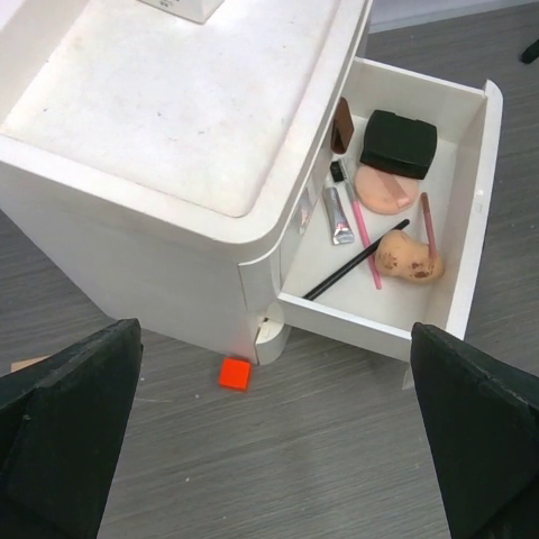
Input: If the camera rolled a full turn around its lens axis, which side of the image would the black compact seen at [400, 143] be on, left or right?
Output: right
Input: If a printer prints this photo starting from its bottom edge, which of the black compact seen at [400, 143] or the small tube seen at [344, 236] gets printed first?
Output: the small tube
